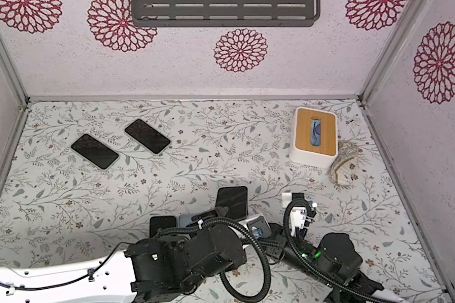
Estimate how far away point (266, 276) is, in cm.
49.7
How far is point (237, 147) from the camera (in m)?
1.11
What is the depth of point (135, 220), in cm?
95.7
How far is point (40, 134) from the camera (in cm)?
113.8
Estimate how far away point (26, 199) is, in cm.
99.2
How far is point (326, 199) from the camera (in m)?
1.00
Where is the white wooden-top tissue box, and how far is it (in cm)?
(314, 133), 110.7 cm
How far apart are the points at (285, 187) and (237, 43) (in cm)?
46.1
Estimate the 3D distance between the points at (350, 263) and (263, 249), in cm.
16.5
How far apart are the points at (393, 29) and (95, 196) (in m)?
1.00
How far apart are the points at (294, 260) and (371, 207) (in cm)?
41.2
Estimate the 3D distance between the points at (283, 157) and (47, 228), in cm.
69.4
